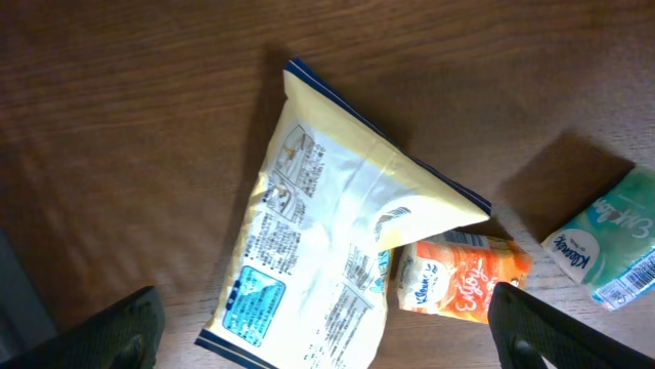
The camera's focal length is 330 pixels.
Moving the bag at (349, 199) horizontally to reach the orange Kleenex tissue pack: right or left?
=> Right
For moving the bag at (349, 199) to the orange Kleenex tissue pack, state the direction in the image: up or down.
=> Down
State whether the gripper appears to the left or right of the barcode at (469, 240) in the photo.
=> Left
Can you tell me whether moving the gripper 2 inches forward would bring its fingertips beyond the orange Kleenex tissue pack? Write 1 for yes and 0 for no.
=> 0
